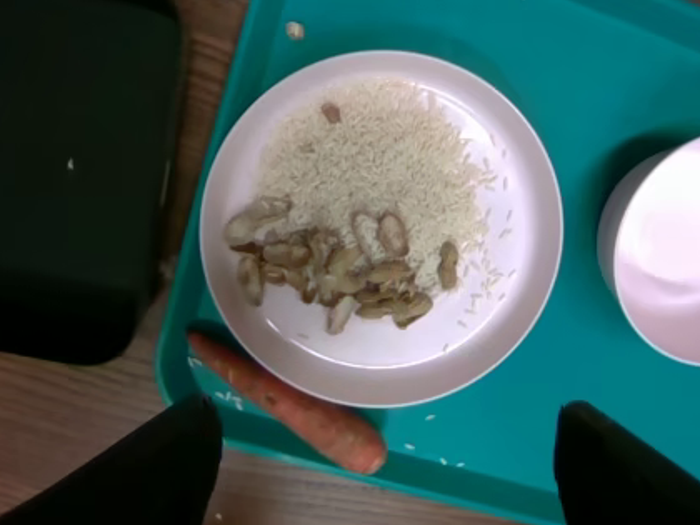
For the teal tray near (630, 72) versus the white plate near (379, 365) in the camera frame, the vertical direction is up.
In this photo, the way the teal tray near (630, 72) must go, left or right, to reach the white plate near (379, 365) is left.
